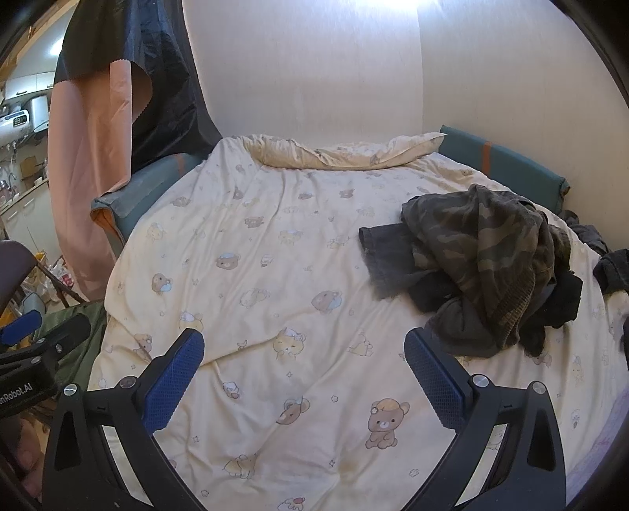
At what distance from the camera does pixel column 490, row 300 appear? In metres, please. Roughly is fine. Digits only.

0.27

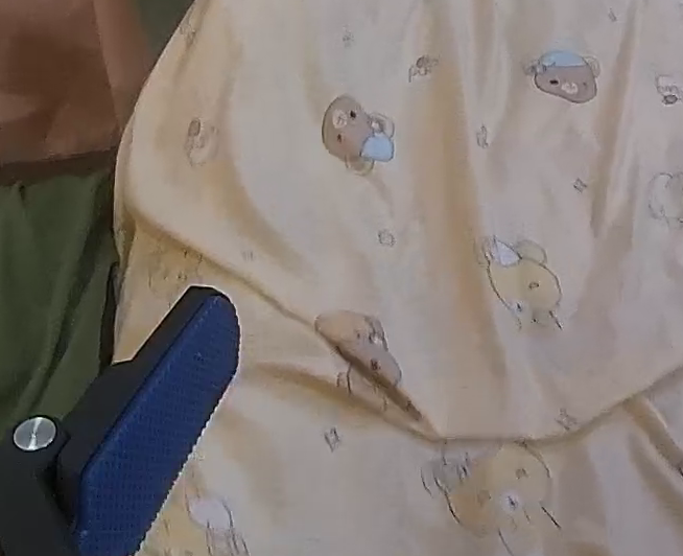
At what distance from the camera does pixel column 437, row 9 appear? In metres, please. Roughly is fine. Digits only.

0.46

